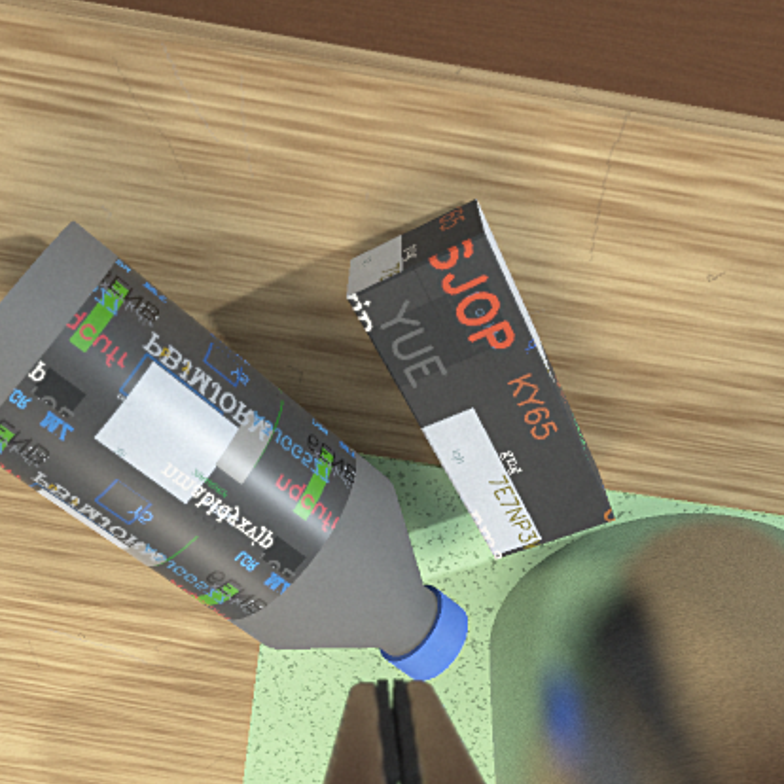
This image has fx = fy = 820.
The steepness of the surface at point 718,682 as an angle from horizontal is 89°.
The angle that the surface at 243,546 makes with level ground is 17°.
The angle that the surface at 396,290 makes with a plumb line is 89°.
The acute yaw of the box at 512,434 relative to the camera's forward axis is 26°.
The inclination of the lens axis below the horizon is 59°.
